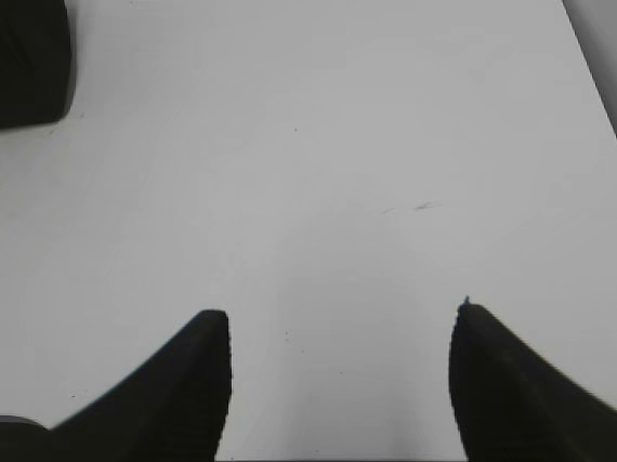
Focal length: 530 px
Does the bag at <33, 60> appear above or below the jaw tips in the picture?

The bag at <33, 60> appears above the jaw tips in the picture.

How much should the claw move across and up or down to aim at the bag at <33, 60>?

7.4 in to the left and 1.5 in up in the gripper's frame.

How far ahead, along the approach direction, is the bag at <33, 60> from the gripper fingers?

Roughly 10.0 in.

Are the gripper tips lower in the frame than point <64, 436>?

No.

